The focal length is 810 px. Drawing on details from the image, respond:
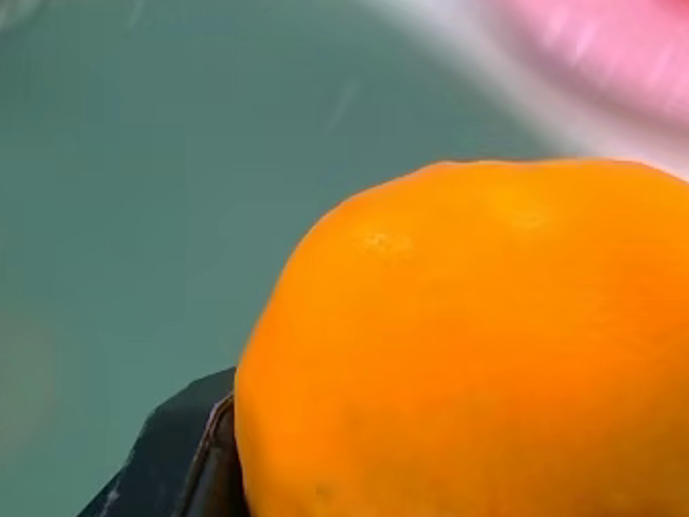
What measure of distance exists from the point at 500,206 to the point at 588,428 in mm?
22

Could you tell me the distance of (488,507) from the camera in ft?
0.192

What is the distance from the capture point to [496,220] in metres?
0.071

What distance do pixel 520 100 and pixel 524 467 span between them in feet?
0.599

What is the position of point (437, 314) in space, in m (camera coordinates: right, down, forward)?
(0.008, 0.005, 0.066)

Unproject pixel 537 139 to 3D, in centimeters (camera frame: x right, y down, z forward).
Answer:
(5.2, -3.2, 21.5)

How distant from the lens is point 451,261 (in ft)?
0.225

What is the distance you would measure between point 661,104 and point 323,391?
0.176 m

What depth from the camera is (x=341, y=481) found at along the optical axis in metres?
0.063

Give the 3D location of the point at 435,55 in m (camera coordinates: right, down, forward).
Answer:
(0.028, -0.061, 0.246)

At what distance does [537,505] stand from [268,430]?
0.078 feet

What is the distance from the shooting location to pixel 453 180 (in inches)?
3.01

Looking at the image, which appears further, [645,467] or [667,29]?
[667,29]

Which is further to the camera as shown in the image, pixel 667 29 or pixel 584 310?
pixel 667 29

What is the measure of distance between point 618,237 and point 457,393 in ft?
0.066

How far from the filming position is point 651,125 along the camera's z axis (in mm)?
215

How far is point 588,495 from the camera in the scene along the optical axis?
5.8 cm

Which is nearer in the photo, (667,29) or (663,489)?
(663,489)

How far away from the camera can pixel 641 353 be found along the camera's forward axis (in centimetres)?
6.1

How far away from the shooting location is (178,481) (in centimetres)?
6.9

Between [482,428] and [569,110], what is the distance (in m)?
0.178
